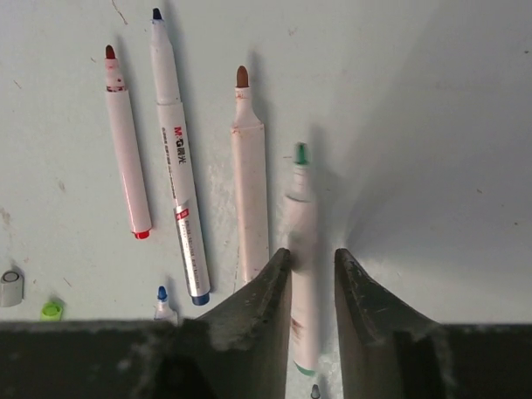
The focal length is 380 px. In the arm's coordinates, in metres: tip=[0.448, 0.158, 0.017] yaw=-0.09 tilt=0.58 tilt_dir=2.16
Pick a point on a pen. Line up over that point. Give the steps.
Pen: at (116, 89)
Going straight down, the gripper lands at: (312, 254)
Gap right in the image ≈ -0.084 m
Gap up in the image ≈ 0.061 m
Image right, in the arm's axes = (cos(yaw), sin(yaw)) = (cos(-0.09), sin(-0.09)) = (0.996, -0.090)
Image up, in the arm's axes = (-sin(yaw), cos(yaw)) = (0.090, 0.996)
Move = gap right · image right + gap up · image up = -0.084 · (0.996, -0.090) + 0.061 · (0.090, 0.996) = (-0.078, 0.068) m
New position = tip + move = (0.448, 0.158) + (-0.078, 0.068) = (0.370, 0.226) m
Distance to move = √((-0.078)² + 0.068²) = 0.103 m
Lined up before moving (within 0.02 m)? 0.103 ≥ 0.02, so no
